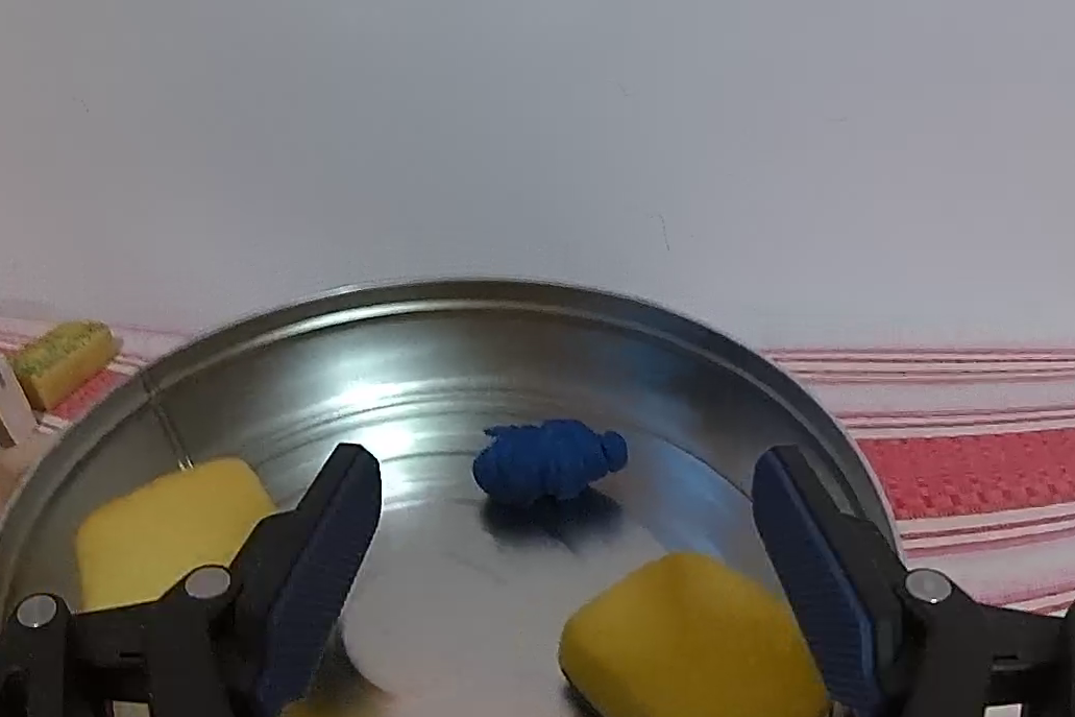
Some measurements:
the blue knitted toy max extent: 6 cm
